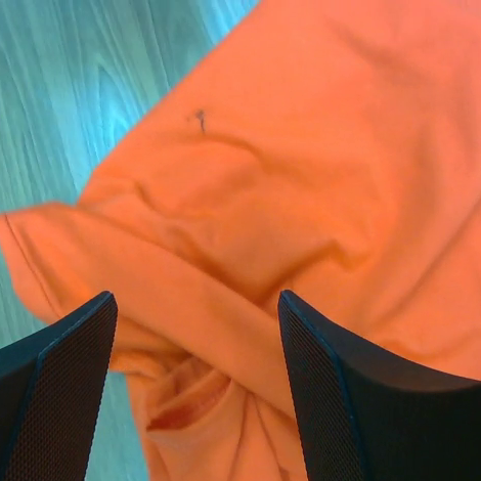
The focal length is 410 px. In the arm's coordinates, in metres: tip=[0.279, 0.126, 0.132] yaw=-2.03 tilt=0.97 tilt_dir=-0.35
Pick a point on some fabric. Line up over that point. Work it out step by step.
Fabric: at (341, 159)
Spot straight below the gripper: (225, 295)
Gap right in the picture ≈ 0.073 m
Gap up in the picture ≈ 0.085 m
Picture right, in the arm's axes = (cos(yaw), sin(yaw)) = (cos(-2.03), sin(-2.03)) = (-0.443, -0.896)
Picture up, in the arm's axes = (-sin(yaw), cos(yaw)) = (0.896, -0.443)
Move = gap right · picture right + gap up · picture up = 0.073 · (-0.443, -0.896) + 0.085 · (0.896, -0.443) = (0.044, -0.103) m
Target = tip + move = (0.279, 0.126) + (0.044, -0.103) = (0.323, 0.023) m
Length of the move = √(0.044² + (-0.103)²) = 0.112 m
Lined up already (within 0.02 m)? 0.112 ≥ 0.02, so no
